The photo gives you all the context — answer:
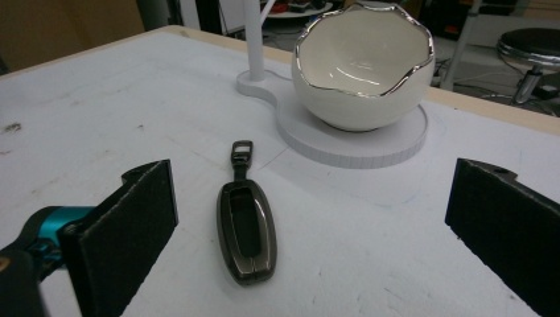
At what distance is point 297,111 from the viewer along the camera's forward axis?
1.071 ft

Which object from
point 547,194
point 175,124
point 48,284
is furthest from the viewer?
point 175,124

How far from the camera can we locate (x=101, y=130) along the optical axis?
13.22 inches

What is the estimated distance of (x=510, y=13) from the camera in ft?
6.630

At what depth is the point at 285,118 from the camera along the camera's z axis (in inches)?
12.57

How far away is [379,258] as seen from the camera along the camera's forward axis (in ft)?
0.660

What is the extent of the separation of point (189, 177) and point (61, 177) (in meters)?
0.125

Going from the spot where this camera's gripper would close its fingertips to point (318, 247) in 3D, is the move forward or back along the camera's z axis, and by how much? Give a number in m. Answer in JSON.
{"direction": "forward", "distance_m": 0.097}

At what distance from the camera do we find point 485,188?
0.074 metres

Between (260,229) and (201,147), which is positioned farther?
(201,147)

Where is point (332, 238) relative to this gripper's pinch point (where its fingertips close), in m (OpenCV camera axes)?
(0.031, 0.054, 0.103)

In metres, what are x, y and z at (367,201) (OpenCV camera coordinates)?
(0.074, 0.036, 0.241)

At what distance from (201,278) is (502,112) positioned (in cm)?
38.6

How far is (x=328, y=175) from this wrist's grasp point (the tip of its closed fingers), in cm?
16.0

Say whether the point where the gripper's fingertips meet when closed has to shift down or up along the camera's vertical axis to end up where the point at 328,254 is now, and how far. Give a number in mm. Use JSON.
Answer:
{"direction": "down", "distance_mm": 62}

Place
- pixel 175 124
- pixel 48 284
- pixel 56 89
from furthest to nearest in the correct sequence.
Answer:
pixel 56 89
pixel 175 124
pixel 48 284

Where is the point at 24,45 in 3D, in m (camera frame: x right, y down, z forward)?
(-1.342, -0.592, 1.502)

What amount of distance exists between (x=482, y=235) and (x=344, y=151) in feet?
0.647

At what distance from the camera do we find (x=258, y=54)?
377 millimetres

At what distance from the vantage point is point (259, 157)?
11.38 inches

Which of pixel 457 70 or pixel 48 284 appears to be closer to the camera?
pixel 48 284

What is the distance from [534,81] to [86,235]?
5.127 feet

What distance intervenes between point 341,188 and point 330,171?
2.4cm

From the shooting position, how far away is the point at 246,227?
21.0 cm

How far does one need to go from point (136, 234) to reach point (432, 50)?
0.273 metres

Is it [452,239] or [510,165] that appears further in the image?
[510,165]

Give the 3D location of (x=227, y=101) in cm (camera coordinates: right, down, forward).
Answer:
(-6.8, -7.5, 37.8)
